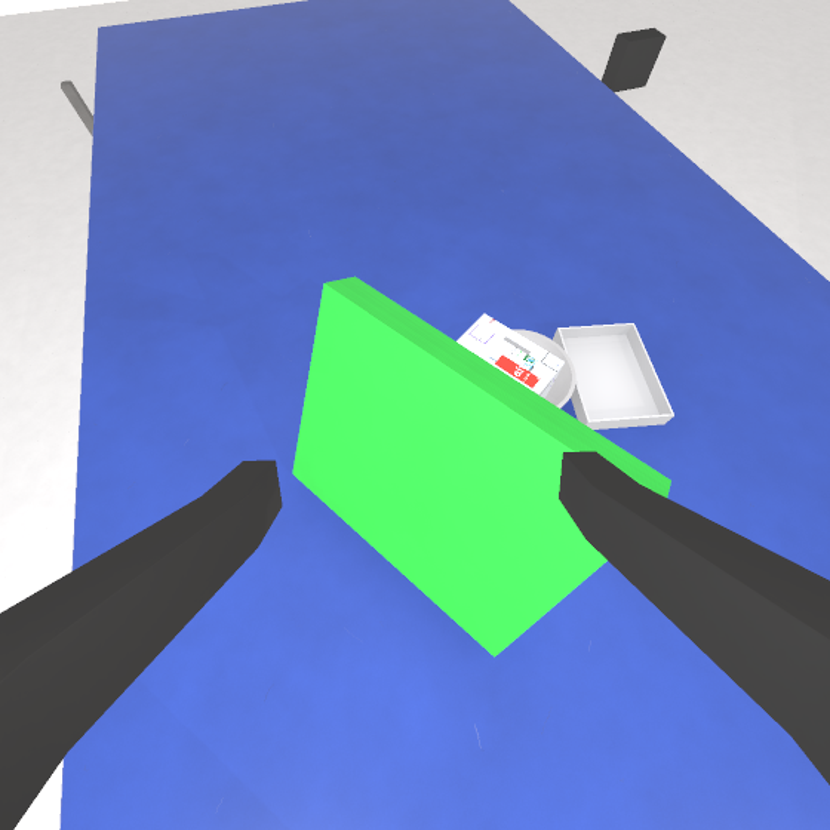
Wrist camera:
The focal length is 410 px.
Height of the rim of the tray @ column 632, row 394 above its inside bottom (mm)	13
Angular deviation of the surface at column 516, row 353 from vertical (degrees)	90
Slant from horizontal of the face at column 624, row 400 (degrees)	0
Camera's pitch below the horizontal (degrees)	62
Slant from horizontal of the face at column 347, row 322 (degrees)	63
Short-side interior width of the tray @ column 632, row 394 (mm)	65
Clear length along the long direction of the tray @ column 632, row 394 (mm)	89
